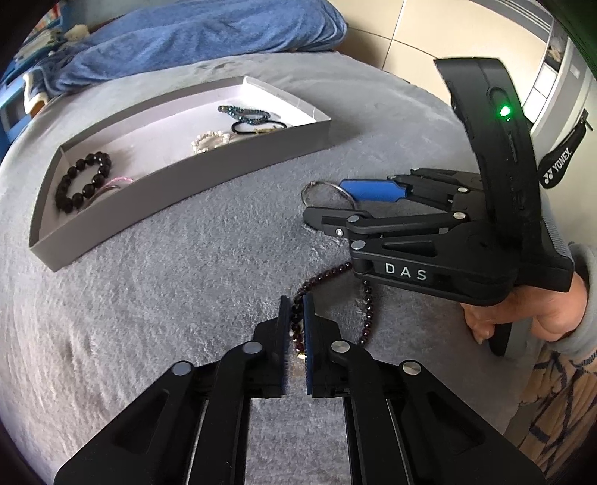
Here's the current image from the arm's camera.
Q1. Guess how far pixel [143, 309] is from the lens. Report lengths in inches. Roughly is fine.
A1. 4in.

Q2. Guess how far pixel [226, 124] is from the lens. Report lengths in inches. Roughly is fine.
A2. 9in.

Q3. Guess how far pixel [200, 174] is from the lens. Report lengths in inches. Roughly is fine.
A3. 6in.

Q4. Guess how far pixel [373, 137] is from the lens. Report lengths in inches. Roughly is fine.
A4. 11in.

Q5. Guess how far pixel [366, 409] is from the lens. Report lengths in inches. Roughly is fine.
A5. 2in.

